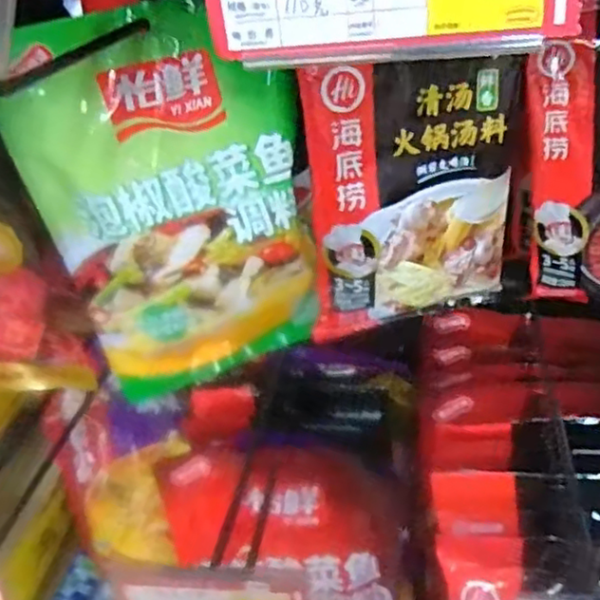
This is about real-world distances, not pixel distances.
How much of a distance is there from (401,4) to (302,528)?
398 mm

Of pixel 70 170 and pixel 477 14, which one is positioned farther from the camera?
pixel 70 170

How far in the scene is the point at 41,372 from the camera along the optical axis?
17.25 inches

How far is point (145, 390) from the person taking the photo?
0.49m

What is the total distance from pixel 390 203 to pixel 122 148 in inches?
6.61

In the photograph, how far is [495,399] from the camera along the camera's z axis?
1.607 feet

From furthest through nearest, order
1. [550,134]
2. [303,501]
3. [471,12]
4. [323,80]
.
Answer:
[303,501] → [550,134] → [323,80] → [471,12]

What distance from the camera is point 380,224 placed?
1.390ft

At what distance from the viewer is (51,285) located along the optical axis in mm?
407

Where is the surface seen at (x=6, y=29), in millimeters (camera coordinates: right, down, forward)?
(-77, -71, 177)

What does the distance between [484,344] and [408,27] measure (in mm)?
401

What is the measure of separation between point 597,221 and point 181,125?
0.28 metres

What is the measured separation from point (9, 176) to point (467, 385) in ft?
1.14

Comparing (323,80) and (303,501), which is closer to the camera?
(323,80)

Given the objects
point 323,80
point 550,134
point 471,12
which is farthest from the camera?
point 550,134

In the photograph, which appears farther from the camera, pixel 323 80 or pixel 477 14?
pixel 323 80

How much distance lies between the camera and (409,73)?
388mm

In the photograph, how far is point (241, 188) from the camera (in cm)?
41.5

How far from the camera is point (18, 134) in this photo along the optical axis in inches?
14.62

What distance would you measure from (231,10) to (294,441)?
0.35m

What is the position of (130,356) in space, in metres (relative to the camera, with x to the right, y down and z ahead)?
(-0.117, 0.039, 0.467)

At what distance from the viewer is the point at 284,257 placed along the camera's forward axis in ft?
1.44

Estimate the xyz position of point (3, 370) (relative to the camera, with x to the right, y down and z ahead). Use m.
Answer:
(-0.192, 0.046, 0.443)
